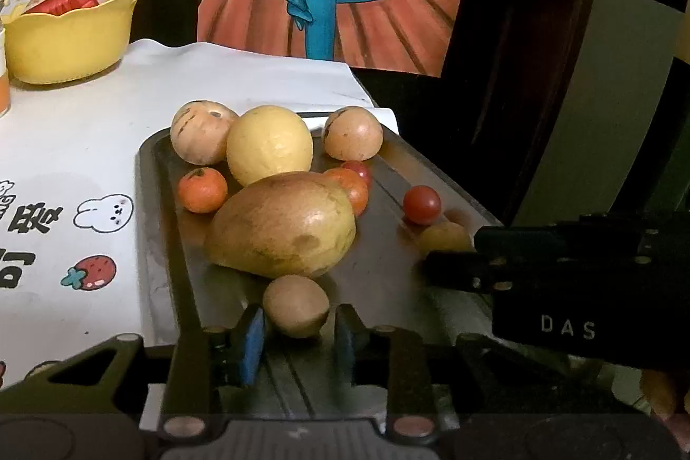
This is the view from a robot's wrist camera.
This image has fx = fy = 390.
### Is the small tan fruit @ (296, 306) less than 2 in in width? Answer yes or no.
Yes.

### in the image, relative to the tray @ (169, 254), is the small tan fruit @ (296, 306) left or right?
right

